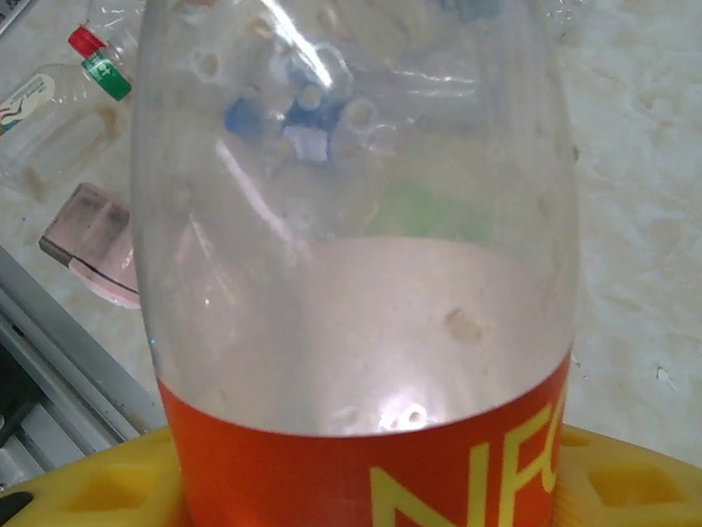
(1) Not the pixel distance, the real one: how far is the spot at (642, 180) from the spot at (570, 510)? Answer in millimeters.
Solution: About 305 mm apart.
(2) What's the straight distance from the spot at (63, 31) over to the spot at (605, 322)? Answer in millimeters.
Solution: Approximately 559 mm.
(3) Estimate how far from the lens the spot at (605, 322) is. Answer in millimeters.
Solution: About 290 mm from the camera.
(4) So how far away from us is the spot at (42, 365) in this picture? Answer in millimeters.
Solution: It's about 381 mm away.
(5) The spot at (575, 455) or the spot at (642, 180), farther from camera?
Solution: My answer is the spot at (642, 180).
